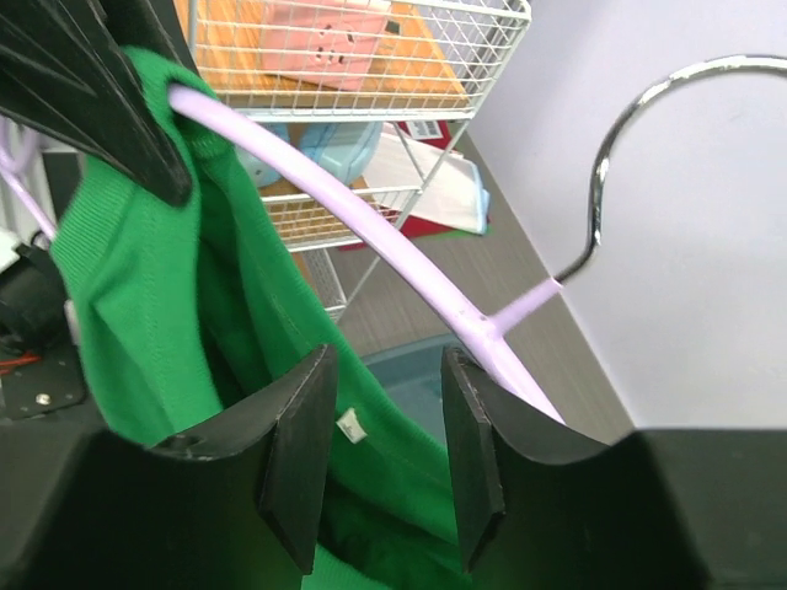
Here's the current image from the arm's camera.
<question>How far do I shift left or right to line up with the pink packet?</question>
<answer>left by 0.036m</answer>
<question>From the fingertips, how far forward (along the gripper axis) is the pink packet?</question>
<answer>0.187m</answer>
